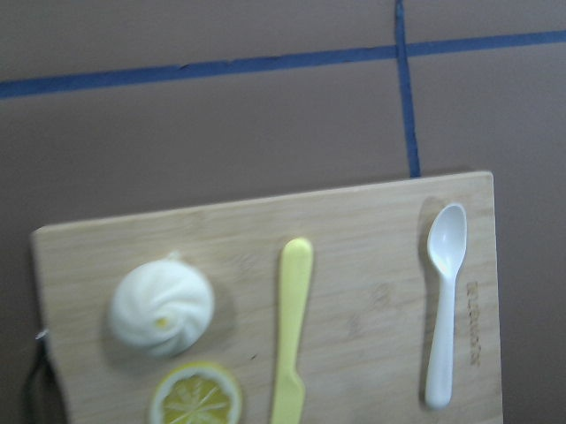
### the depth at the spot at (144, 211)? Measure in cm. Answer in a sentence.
Seen from the camera, the spot at (144, 211) lies at a depth of 27.9 cm.

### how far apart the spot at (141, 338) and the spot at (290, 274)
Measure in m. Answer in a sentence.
The real-world distance between the spot at (141, 338) and the spot at (290, 274) is approximately 0.107 m.

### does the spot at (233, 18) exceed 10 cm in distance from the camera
yes

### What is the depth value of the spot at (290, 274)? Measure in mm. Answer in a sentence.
In this image, the depth of the spot at (290, 274) is roughly 294 mm.

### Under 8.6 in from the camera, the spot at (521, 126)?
no

